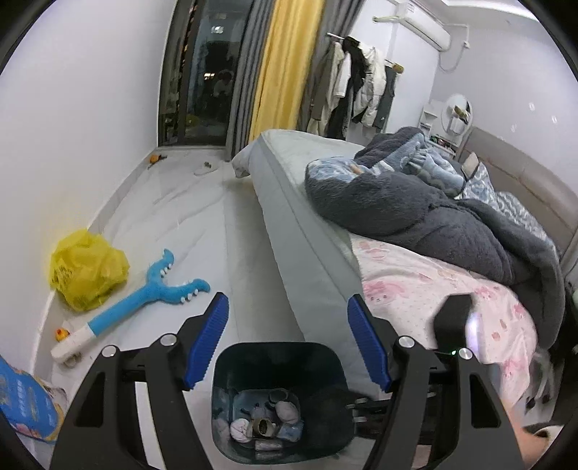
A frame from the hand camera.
**i need the depth for pixel 116,165
[millimeters]**
1003

**Please identify which of pixel 195,178 and pixel 311,333 is nearest the camera.**
pixel 311,333

**Along the viewing direction, how far away is pixel 281,131, in millimeters?**
1110

**Does pixel 176,108 appear closer to the camera than pixel 185,213 in this picture? Return a boolean.**
false

**I'd like the distance from the camera to pixel 264,76. [millimeters]**
1474

**What's the 3D distance pixel 264,76 to pixel 176,108, in millimeters?**
938

**How far from pixel 116,165 is pixel 185,213, in millimeters?**
588

